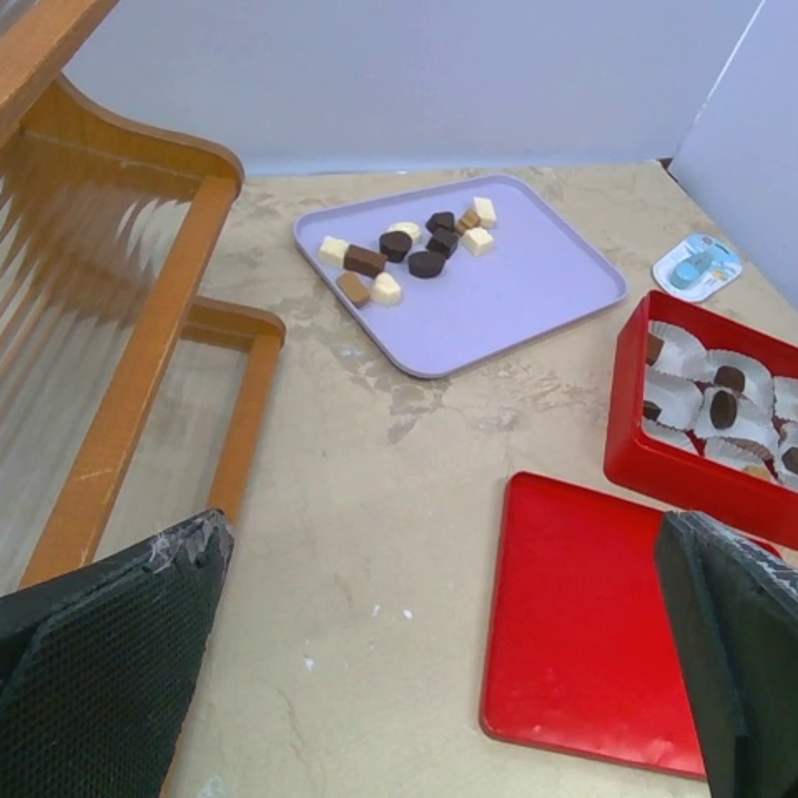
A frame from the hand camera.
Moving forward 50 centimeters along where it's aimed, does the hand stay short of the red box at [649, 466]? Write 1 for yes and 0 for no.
0

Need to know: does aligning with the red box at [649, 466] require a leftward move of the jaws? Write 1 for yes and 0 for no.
0

